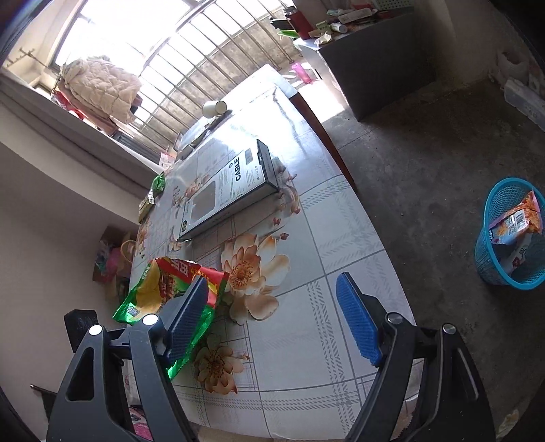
The surface at x=240, y=46 has a depth from the camera of 141.6 centimetres.
The distance from the camera to the surface at x=159, y=148 is 219.9 centimetres.
The estimated distance from the surface at x=283, y=207 to the surface at x=365, y=307 is 16.7 centimetres.
Comparing the surface at x=365, y=307 with the surface at x=240, y=377, the object at greater depth is the surface at x=240, y=377.
Of the surface at x=204, y=125 and the surface at x=283, y=207, the shallower in depth is the surface at x=283, y=207.
By my estimate, the surface at x=392, y=247 is 56.9 centimetres from the camera.
The actual distance between the surface at x=240, y=46 and the surface at x=392, y=247 is close to 204.9 centimetres.
The surface at x=204, y=125 and the surface at x=159, y=148 are 193.7 centimetres apart.
